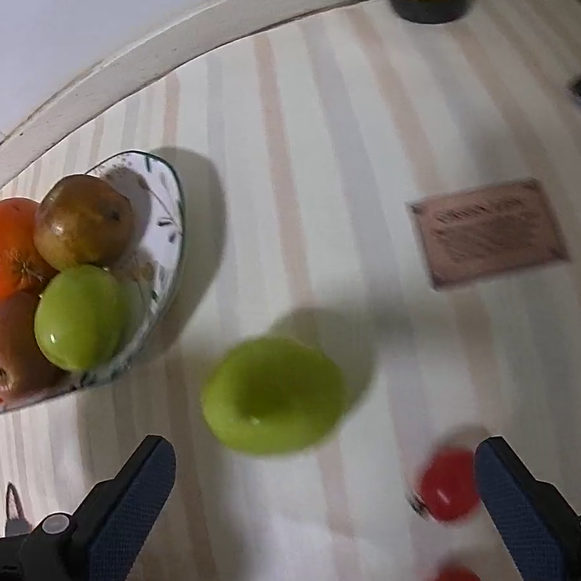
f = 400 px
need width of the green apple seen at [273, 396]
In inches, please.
~2.4 inches.
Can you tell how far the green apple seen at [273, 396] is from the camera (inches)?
~5.9 inches.
